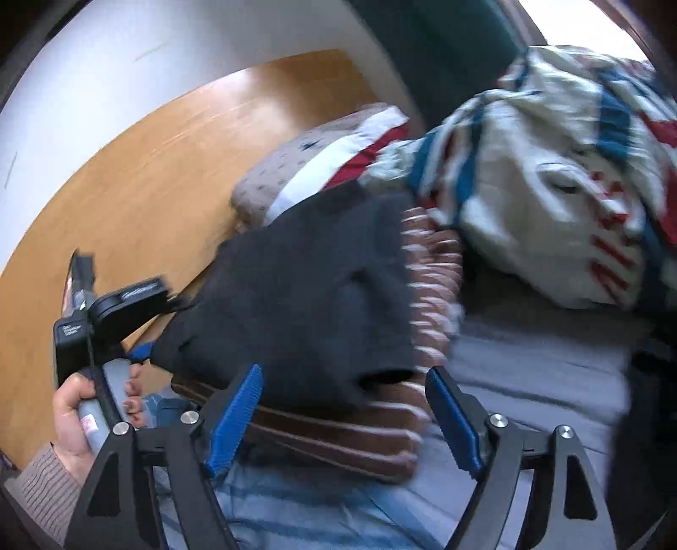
Find the distance between the point at (170, 350) and the camera. In cm, please. Answer in JSON.

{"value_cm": 19.3}

How much distance separates the camera from the point at (476, 125) (cm)? Answer in JSON.

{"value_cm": 23.0}

Is the point at (183, 164) farther from the camera than the point at (406, 396), or is it the other way around? Answer in JSON.

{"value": "point at (183, 164)"}

Depth estimate for the point at (258, 137), please. In cm, please. Answer in JSON.

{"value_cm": 46.4}

Calculate the distance from the point at (476, 125) to the point at (258, 137). In cm, please. Answer in JSON.

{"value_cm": 42.8}

